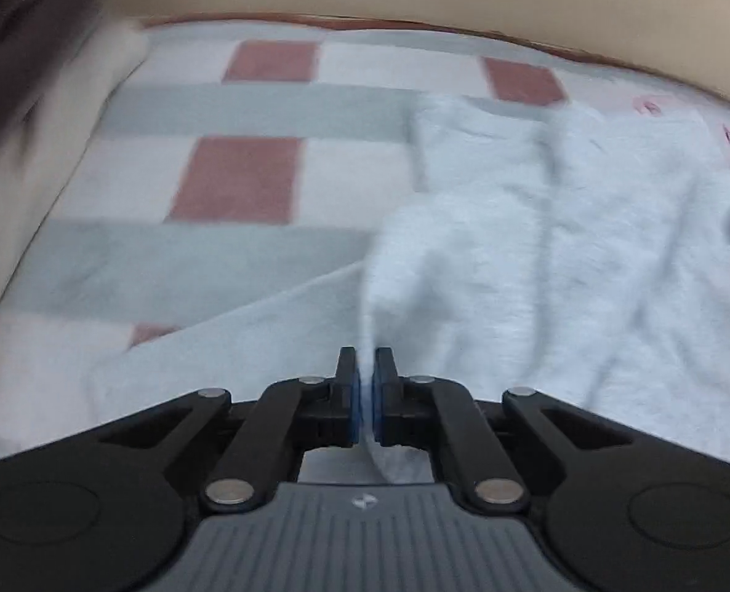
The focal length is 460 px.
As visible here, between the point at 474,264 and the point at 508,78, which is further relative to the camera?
the point at 508,78

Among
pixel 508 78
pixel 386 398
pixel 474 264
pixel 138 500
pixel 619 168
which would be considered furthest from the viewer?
pixel 508 78

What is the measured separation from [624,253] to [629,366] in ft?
0.22

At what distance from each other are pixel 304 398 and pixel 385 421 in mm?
19

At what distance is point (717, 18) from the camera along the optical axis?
30.4 centimetres

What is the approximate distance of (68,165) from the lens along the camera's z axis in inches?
8.64

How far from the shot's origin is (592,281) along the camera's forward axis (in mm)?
208

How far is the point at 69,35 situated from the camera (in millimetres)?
177

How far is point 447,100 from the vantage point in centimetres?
29.7

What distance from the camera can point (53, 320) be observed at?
17.4cm

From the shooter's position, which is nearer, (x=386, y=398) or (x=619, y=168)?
(x=386, y=398)

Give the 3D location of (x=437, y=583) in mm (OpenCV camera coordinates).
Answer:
(9, 36, 49)

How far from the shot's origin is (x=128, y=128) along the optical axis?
0.795 ft

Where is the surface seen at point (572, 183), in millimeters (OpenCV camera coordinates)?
(122, -65, 245)

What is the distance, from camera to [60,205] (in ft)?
0.68

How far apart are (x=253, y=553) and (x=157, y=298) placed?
160 mm

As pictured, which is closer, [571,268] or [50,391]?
[50,391]

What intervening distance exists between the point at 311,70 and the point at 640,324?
266 millimetres

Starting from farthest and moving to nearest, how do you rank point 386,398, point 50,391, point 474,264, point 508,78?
point 508,78
point 474,264
point 50,391
point 386,398

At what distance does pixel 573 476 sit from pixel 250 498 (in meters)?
0.05

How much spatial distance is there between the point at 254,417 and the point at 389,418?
32 millimetres

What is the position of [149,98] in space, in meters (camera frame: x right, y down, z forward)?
(-0.144, -0.130, 0.260)

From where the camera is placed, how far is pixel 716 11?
0.30 metres
